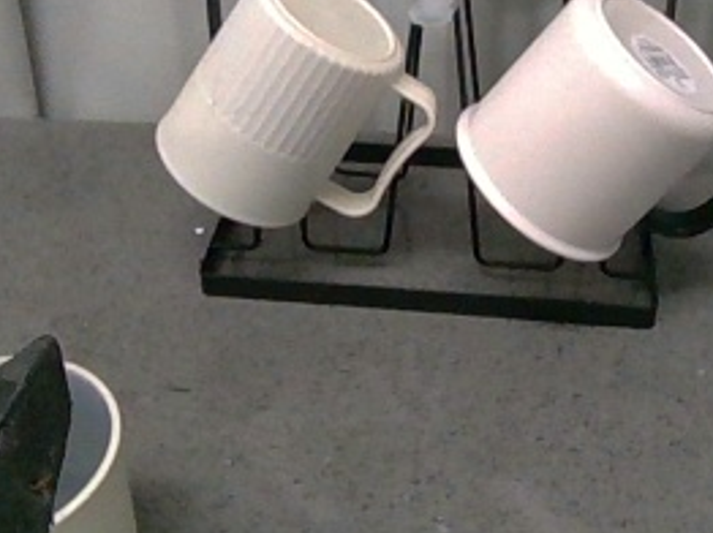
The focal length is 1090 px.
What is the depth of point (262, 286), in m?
0.54
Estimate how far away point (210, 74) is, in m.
0.48
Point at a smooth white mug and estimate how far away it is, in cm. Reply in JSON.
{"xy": [303, 61], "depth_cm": 44.9}
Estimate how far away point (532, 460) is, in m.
0.45
